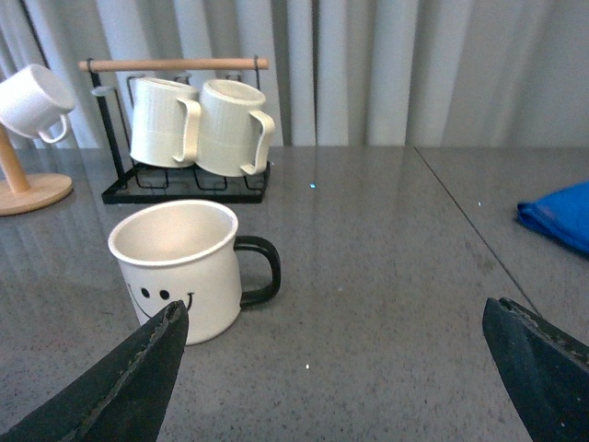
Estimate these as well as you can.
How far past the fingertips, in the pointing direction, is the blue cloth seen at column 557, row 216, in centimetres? Roughly 29.4 centimetres ahead of the tips.
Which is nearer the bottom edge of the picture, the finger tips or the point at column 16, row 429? The point at column 16, row 429 is nearer the bottom of the picture than the finger tips.
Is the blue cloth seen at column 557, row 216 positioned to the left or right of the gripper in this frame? My answer: right.
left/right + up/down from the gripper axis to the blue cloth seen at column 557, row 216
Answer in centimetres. You'd move 29.5 centimetres to the right and 13.2 centimetres down.
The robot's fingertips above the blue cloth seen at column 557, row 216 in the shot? No.
